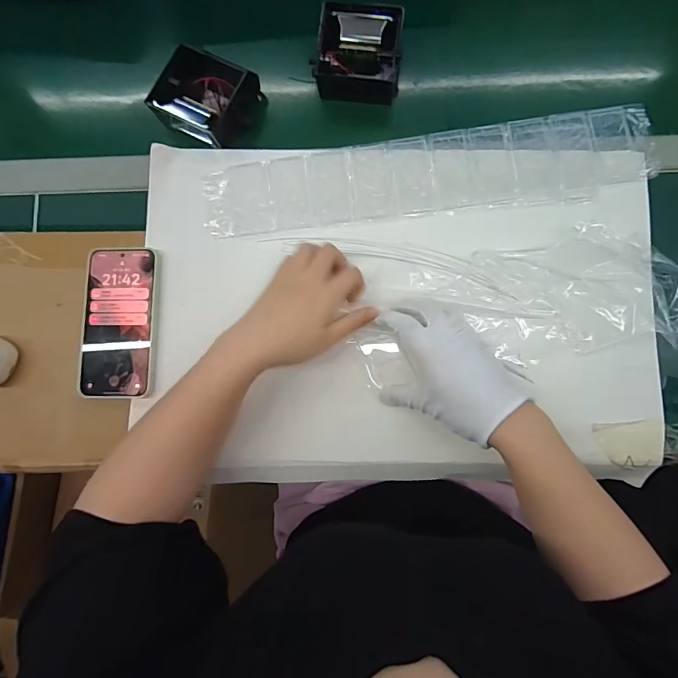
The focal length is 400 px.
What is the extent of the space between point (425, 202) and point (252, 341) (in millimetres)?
238

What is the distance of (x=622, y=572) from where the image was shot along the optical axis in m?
0.291

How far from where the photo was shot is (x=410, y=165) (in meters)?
0.425

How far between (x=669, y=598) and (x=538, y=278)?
28.3cm

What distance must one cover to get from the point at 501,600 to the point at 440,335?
0.203m

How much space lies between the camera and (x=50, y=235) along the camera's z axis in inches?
18.13

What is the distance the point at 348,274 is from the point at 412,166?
5.82 inches

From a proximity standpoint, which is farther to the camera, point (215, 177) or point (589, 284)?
point (215, 177)

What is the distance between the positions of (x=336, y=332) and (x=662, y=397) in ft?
1.125

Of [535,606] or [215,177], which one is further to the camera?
[215,177]

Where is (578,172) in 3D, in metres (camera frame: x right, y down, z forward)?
(0.263, -0.183, 0.409)

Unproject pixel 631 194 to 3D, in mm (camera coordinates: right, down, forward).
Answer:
(318, -158, 401)

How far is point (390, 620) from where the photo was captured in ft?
0.898

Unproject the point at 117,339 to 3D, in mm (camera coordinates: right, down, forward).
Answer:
(-230, -1, 438)

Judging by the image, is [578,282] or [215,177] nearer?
[578,282]

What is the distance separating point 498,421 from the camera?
0.313 metres

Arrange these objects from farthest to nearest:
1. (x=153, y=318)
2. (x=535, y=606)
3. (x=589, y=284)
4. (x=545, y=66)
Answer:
1. (x=545, y=66)
2. (x=153, y=318)
3. (x=589, y=284)
4. (x=535, y=606)

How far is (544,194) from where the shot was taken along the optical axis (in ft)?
1.348

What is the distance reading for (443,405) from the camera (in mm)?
344

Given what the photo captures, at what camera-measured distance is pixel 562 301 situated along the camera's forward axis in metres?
0.396

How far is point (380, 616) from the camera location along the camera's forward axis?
27.7 centimetres

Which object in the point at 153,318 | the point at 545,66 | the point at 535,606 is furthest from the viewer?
the point at 545,66

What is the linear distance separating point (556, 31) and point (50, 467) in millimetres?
955
